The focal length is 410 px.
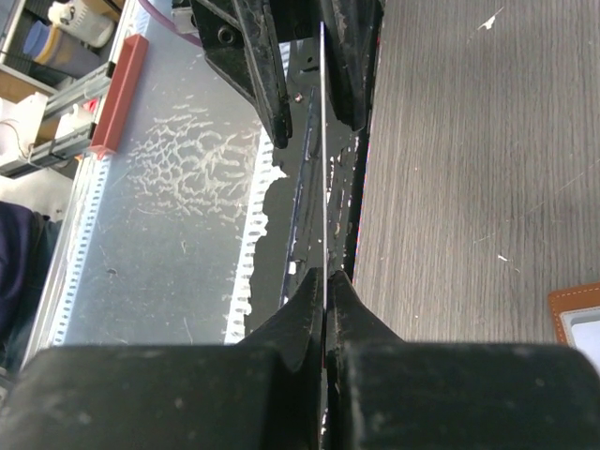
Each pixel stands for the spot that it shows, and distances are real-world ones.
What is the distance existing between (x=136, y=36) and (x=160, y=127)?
20.8 cm

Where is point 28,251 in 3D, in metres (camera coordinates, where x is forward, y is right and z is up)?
(0.926, -0.589, -0.059)

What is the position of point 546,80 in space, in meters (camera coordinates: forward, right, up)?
(0.269, 0.172, 0.101)

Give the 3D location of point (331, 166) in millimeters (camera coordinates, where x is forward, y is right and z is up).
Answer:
(373, 30, 54)

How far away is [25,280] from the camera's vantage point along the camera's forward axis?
92.3 cm

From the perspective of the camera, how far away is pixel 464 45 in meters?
0.319

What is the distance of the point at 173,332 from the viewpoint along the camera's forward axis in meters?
0.449

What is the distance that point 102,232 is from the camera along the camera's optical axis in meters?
0.619

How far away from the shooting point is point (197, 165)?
0.508m

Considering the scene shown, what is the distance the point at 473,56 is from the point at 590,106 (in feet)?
0.324

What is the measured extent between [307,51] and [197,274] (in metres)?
0.267

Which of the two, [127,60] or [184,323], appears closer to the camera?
[184,323]

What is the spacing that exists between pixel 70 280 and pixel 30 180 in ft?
2.174

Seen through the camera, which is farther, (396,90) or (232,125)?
(232,125)

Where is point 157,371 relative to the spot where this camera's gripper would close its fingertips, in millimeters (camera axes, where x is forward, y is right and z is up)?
(-115, -21, 8)

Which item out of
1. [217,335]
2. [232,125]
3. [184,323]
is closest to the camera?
[217,335]

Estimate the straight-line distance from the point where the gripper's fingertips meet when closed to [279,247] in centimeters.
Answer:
23.5

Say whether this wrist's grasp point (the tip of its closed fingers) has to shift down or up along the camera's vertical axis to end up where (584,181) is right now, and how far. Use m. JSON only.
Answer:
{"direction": "up", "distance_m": 0.047}

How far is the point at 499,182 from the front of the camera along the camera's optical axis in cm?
27.2

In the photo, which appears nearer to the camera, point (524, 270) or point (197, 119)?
point (524, 270)

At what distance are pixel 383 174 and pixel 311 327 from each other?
0.861 ft

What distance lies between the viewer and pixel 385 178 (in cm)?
33.3

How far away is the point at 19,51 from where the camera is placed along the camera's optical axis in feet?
10.860

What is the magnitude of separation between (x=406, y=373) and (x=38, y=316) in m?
0.789

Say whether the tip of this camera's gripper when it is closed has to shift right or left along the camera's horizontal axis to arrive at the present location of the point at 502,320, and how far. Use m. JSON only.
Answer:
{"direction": "right", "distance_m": 0.120}

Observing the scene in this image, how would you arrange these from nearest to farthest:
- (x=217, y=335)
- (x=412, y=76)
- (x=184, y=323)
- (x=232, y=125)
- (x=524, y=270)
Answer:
1. (x=524, y=270)
2. (x=412, y=76)
3. (x=217, y=335)
4. (x=184, y=323)
5. (x=232, y=125)

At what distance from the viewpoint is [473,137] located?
11.53 inches
